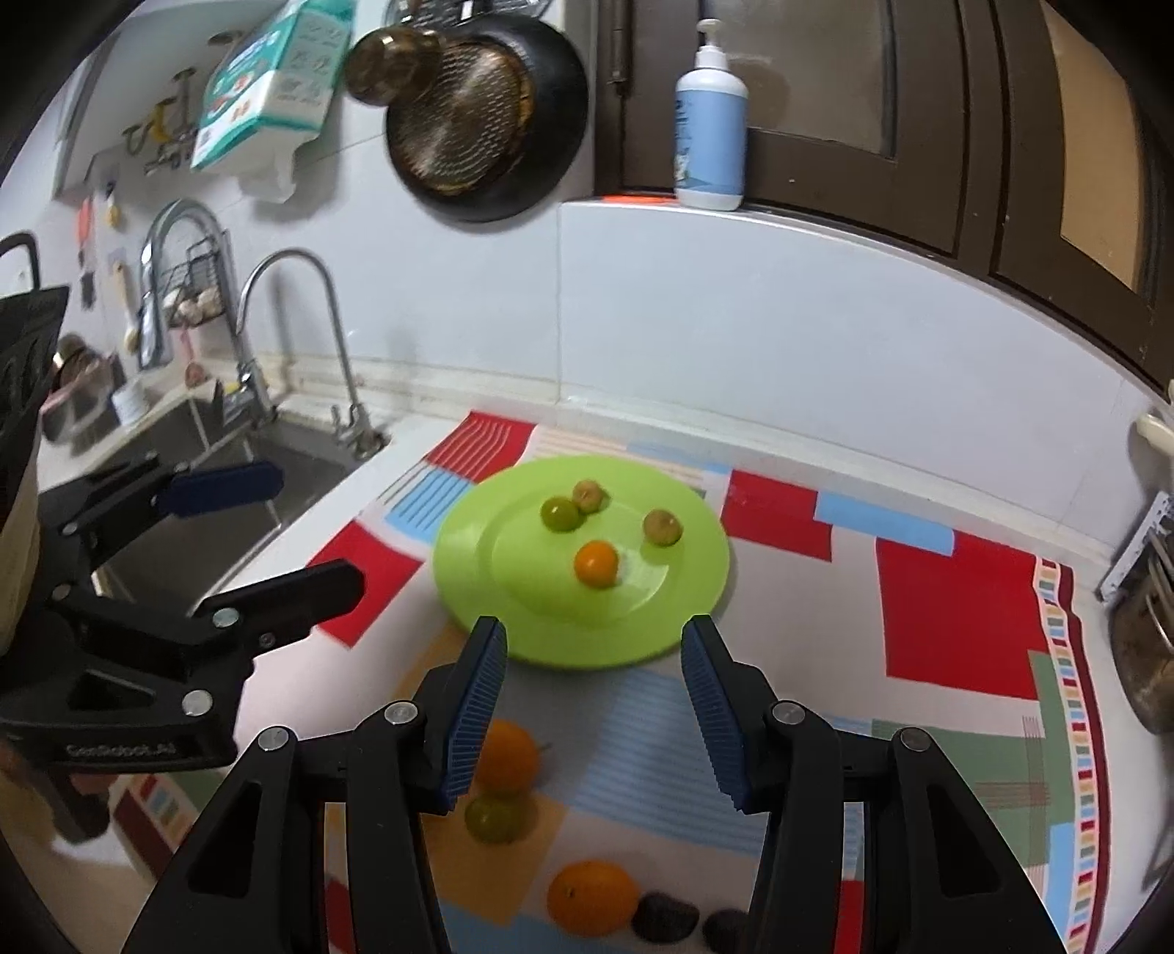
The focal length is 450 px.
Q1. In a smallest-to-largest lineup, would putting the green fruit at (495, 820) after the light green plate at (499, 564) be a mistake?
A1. yes

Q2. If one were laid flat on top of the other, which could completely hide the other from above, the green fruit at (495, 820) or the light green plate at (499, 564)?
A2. the light green plate

